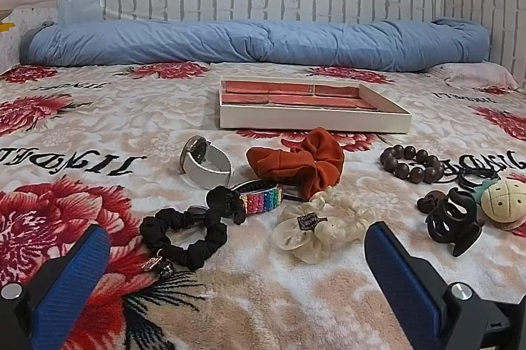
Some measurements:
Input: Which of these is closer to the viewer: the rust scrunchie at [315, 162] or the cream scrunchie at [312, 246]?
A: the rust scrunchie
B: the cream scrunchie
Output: B: the cream scrunchie
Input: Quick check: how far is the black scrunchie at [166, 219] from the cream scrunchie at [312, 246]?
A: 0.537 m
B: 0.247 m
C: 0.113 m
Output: C: 0.113 m
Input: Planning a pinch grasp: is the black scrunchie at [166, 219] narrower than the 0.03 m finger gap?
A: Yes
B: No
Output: B: No
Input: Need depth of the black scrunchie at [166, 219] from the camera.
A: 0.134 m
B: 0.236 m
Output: B: 0.236 m
